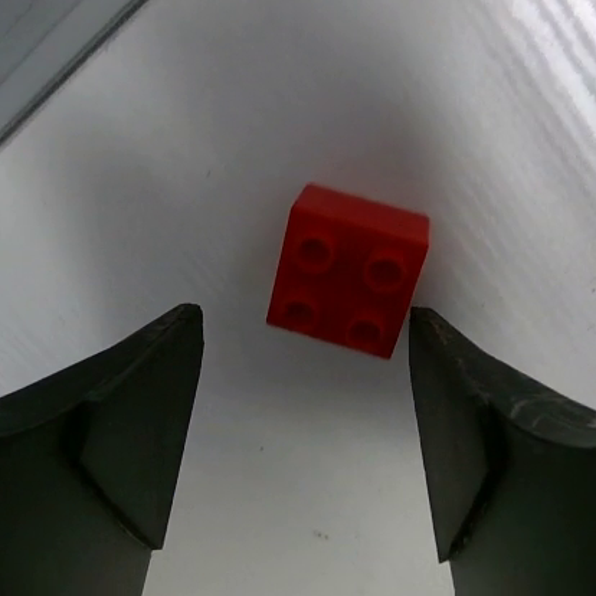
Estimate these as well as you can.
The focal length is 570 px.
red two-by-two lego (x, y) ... (349, 269)
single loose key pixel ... Can't see any single loose key.
